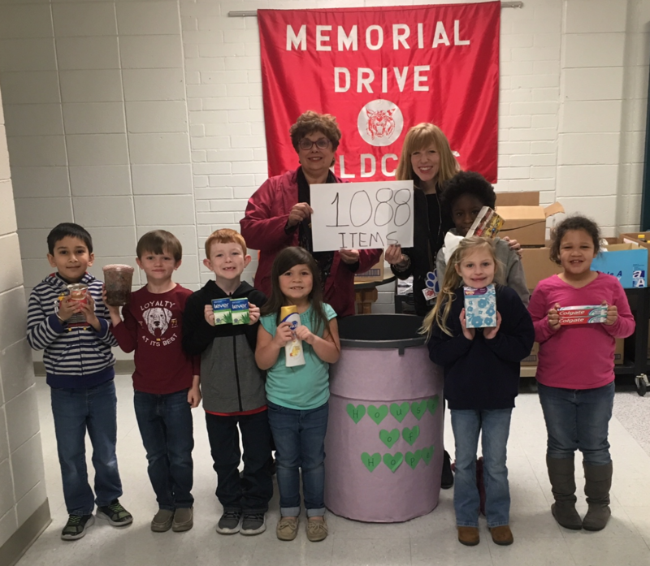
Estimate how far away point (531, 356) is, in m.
3.84
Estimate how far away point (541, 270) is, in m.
3.68
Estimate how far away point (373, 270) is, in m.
4.02
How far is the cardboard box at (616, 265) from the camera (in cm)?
362.1
